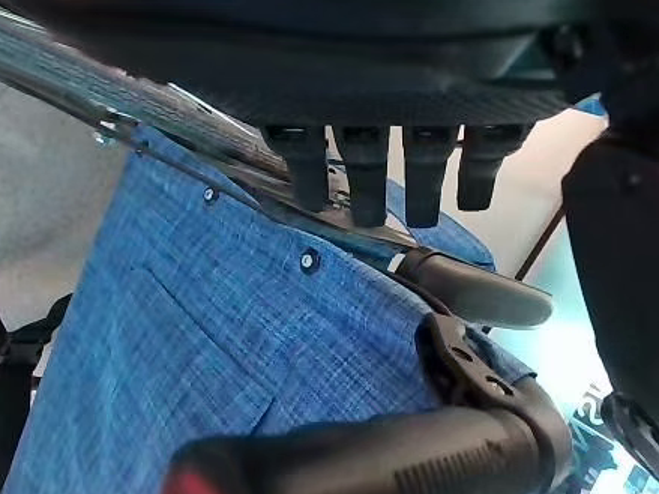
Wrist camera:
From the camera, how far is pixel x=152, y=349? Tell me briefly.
342 millimetres, roughly.
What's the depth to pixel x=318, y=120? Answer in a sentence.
It's 87 millimetres away.
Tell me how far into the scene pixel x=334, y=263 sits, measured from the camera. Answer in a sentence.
It's about 273 millimetres away.
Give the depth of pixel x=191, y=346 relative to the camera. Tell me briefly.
Somewhere near 316 millimetres.
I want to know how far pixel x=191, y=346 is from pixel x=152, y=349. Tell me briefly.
Best guess: 43 millimetres.
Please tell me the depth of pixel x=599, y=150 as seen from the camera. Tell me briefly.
Depth: 65 millimetres.
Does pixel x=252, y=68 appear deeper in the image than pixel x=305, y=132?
no
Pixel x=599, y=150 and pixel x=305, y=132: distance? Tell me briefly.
Around 71 millimetres.
